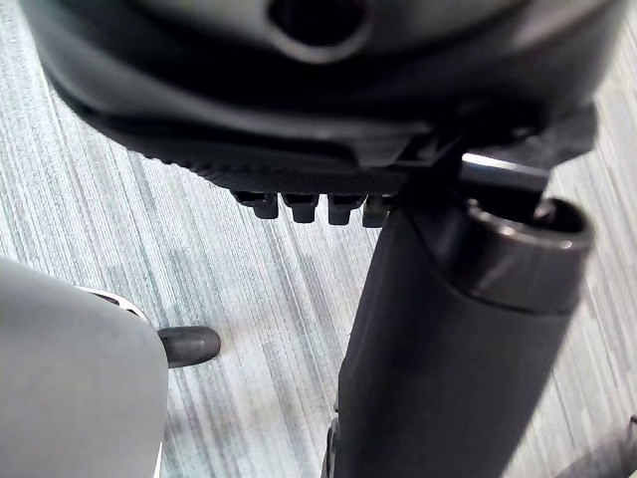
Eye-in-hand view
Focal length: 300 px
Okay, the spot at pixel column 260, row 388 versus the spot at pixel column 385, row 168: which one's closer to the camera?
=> Of the spot at pixel column 260, row 388 and the spot at pixel column 385, row 168, the lower depth value goes to the spot at pixel column 385, row 168.
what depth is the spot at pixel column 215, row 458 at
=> In this image, the depth of the spot at pixel column 215, row 458 is roughly 52.1cm.
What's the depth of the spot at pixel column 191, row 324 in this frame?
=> The spot at pixel column 191, row 324 lies at roughly 53.2cm from the camera.
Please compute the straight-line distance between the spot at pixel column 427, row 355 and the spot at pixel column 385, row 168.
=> The direct distance between the spot at pixel column 427, row 355 and the spot at pixel column 385, row 168 works out to 3.6cm.
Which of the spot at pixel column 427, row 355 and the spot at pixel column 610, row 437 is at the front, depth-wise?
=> Depth-wise, of the spot at pixel column 427, row 355 and the spot at pixel column 610, row 437, the nearer is the spot at pixel column 427, row 355.
